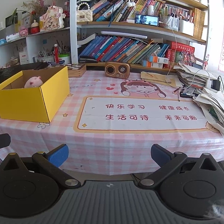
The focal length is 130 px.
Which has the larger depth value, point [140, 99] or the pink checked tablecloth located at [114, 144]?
point [140, 99]
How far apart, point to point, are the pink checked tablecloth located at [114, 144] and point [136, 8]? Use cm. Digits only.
85.5
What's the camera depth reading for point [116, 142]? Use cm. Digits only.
32.8
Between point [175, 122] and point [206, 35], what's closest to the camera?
point [175, 122]
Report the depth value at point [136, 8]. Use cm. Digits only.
64.4
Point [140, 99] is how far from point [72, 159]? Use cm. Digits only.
33.8
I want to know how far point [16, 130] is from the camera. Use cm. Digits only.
32.8
